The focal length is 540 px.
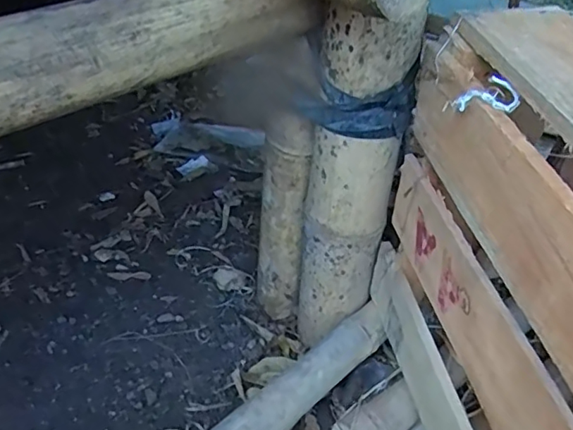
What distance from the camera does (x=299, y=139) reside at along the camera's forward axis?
21.67 inches

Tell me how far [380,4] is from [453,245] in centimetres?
20.1

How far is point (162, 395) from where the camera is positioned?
632mm

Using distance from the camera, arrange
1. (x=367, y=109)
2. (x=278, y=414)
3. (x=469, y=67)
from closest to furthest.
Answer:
(x=469, y=67) → (x=367, y=109) → (x=278, y=414)

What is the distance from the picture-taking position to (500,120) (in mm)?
330

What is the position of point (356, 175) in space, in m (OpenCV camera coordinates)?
(0.066, -0.038, 0.506)

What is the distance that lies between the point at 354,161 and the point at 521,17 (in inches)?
7.02

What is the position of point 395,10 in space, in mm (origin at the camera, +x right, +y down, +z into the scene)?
(65, -122, 320)

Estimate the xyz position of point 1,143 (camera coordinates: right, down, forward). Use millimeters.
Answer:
(-513, -129, 967)

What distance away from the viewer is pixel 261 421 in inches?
20.28

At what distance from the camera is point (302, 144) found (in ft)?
1.814

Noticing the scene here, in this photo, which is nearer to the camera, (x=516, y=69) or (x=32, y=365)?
(x=516, y=69)

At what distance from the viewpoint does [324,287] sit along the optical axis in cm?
61.0

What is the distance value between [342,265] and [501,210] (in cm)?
26.2

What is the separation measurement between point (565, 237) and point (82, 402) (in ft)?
1.809

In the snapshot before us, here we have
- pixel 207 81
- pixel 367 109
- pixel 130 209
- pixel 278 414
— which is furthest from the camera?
pixel 207 81

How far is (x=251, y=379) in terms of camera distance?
648 millimetres

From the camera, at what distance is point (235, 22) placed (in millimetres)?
406

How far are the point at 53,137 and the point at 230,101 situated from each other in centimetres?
41.7

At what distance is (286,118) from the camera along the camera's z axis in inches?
21.32

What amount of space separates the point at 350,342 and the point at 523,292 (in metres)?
0.288

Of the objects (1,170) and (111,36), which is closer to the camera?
(111,36)

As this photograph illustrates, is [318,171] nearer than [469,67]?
No
